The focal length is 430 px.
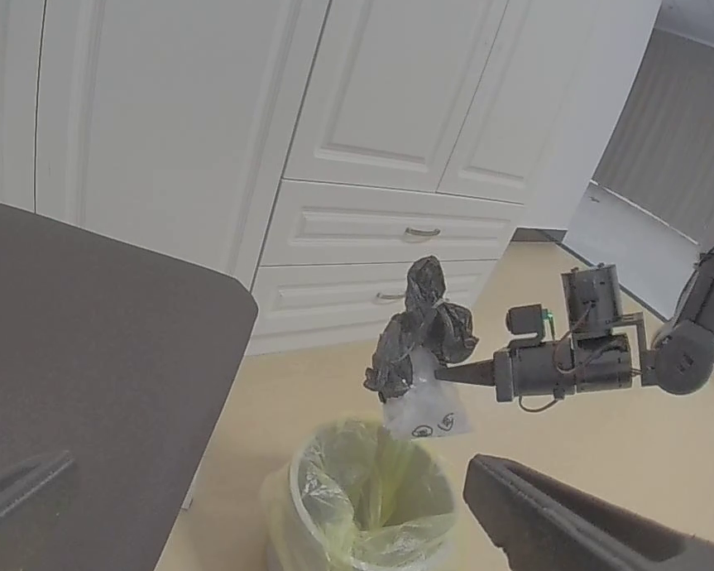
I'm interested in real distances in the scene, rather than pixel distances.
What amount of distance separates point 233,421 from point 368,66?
27.86 inches

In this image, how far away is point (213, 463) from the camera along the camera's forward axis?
0.716m

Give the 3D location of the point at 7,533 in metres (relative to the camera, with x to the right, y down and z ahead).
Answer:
(-0.060, 0.047, 0.055)

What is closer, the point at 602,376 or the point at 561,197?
the point at 602,376

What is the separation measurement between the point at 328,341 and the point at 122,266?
741mm

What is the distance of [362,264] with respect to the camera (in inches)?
38.34

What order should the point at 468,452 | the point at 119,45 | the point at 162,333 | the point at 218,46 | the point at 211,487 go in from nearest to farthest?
the point at 162,333, the point at 119,45, the point at 218,46, the point at 211,487, the point at 468,452

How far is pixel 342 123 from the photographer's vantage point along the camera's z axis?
724 millimetres

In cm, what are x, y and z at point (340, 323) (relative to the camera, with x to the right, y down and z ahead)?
(-3.9, 9.5, 106.5)

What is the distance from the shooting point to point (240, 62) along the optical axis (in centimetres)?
55.9

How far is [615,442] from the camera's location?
3.869 feet

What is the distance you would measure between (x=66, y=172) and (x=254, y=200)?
12.43 inches

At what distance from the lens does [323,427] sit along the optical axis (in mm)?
564

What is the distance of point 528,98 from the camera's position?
0.961 meters

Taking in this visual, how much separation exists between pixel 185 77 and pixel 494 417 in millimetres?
1047

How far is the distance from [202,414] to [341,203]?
0.605 metres

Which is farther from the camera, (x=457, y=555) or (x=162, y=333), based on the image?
(x=457, y=555)

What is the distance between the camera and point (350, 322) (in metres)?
1.085

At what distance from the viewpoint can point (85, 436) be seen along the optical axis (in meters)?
0.224

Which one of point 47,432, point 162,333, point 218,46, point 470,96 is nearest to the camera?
point 47,432

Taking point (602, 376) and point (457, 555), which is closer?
point (602, 376)

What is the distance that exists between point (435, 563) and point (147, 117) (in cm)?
68.8

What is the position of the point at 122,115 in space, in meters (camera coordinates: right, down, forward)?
(-0.321, -0.237, 0.506)
